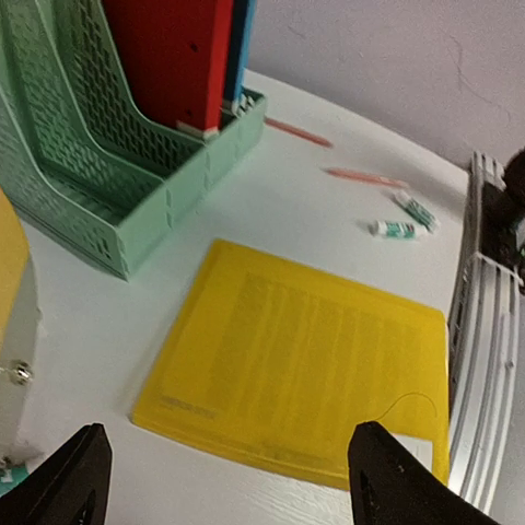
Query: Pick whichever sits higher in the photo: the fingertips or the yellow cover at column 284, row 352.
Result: The yellow cover at column 284, row 352.
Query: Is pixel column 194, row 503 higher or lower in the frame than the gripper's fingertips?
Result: Lower.
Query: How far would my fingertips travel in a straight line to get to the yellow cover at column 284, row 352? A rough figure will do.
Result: 11 inches.
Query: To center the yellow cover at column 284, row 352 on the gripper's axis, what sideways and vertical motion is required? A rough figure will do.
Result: Right 2 inches, then down 6 inches.
